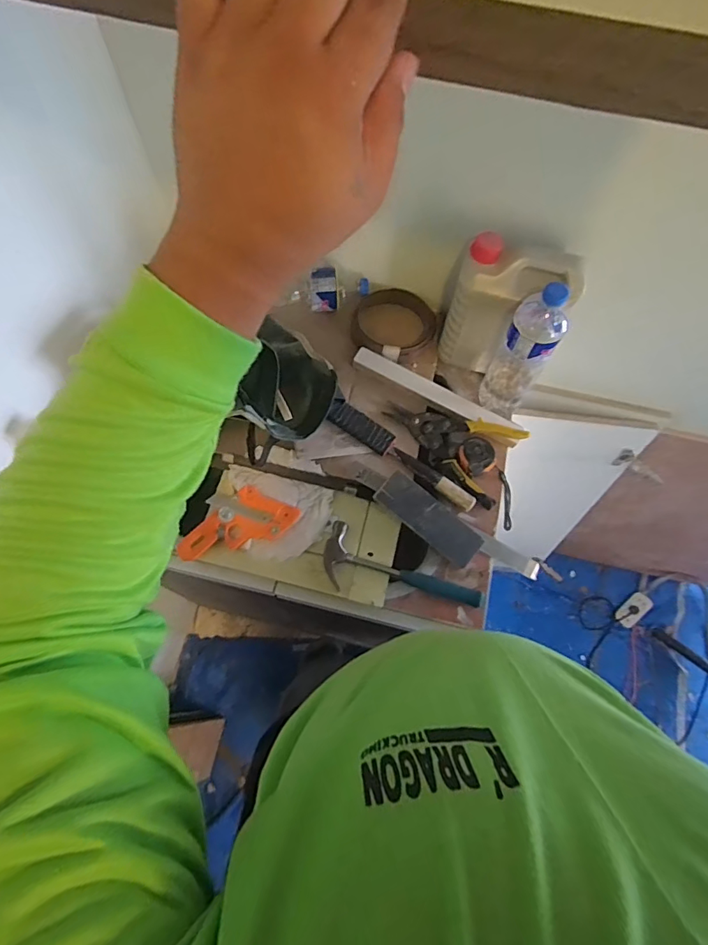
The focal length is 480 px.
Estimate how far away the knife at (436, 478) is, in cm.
79.2
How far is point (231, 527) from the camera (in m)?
0.742
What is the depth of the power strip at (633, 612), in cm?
161.1
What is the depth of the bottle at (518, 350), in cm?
75.5
